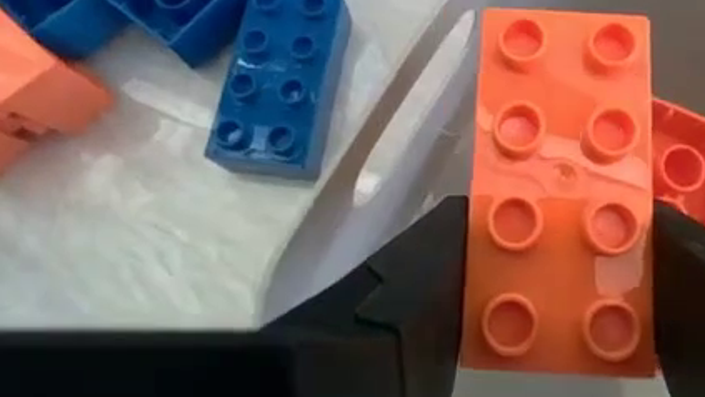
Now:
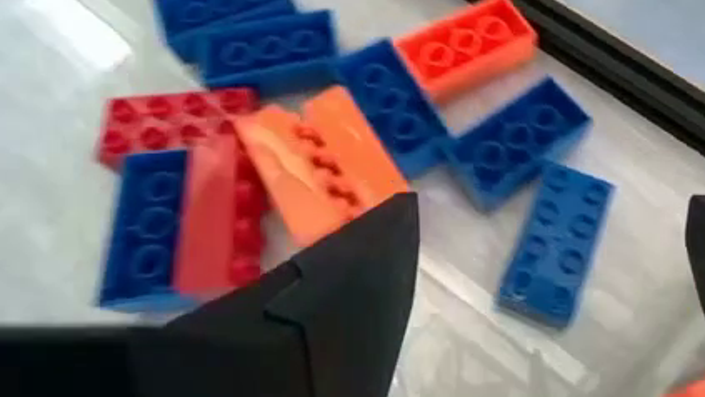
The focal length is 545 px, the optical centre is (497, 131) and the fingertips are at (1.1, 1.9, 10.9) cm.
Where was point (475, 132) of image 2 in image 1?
out of view
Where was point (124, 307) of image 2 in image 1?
out of view
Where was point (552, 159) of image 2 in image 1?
out of view
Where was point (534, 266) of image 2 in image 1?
[244, 112]
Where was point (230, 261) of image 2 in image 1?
out of view
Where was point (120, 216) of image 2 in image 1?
out of view
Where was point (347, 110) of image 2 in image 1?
out of view
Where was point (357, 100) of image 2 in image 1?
out of view
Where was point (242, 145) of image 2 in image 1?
out of view
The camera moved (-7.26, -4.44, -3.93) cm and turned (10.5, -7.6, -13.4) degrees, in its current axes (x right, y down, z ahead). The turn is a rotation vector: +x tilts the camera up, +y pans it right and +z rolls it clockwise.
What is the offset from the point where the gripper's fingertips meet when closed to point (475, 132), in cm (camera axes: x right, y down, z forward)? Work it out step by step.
Same point in image 1: out of view, so can't triangulate
Depth ≈ 24.8 cm
Right of the camera = (x - centre x) × depth / focal length = (475 - 497) × 24.8 / 545 = -1.0 cm
Down from the camera = (y - centre y) × depth / focal length = (132 - 131) × 24.8 / 545 = 0.0 cm
From the fingertips = (right, down, depth) - fingertips = (-1.0, 0.0, 24.8) - (1.1, 1.9, 10.9) = (-2.1, -1.9, 13.9) cm
Between the fingers? no
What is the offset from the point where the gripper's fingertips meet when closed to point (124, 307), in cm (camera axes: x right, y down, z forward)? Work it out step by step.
Same point in image 1: out of view, so can't triangulate
Depth ≈ 20.9 cm
Right of the camera ≈ -14.5 cm
Down from the camera ≈ 6.8 cm
From the fingertips = (right, down, depth) - fingertips = (-14.5, 6.8, 20.9) - (1.1, 1.9, 10.9) = (-15.6, 4.9, 10.0) cm
Between the fingers? no
